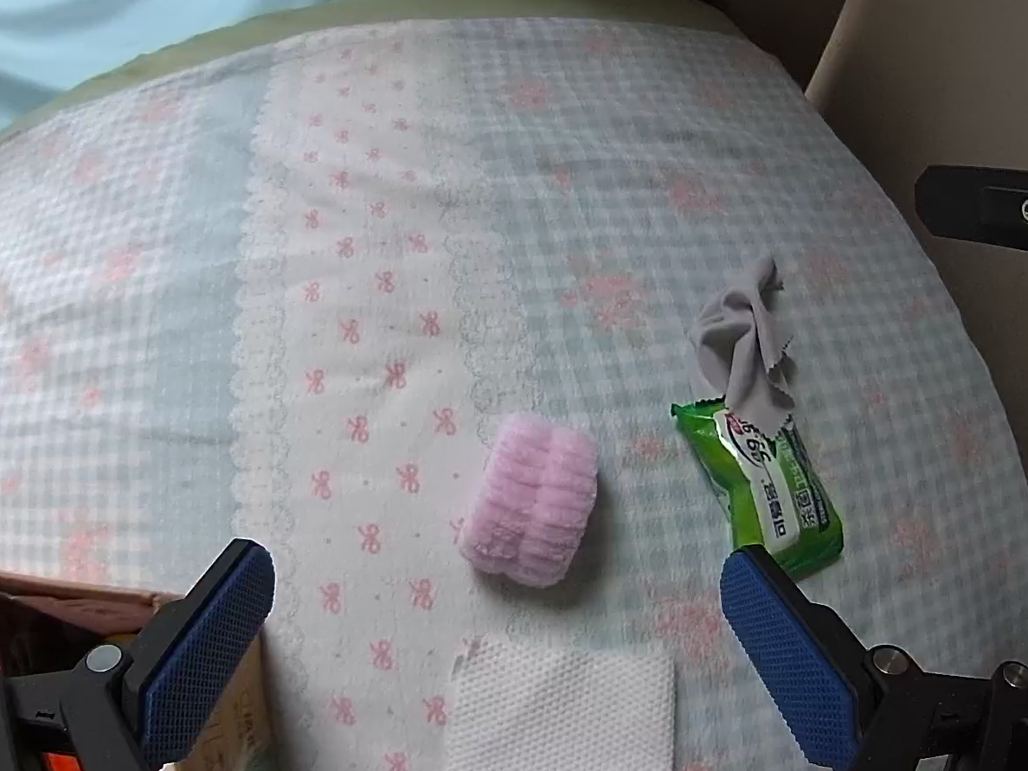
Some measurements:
Carrying the green wet-wipe pack to the folded white cloth at column 558, row 744 means a horizontal move to the left in the frame.
In the photo, the green wet-wipe pack appears, relative to the pink fuzzy roll, more to the right.
With respect to the crumpled grey cloth at column 742, row 342, the folded white cloth at column 558, row 744 is positioned to the left in the frame.
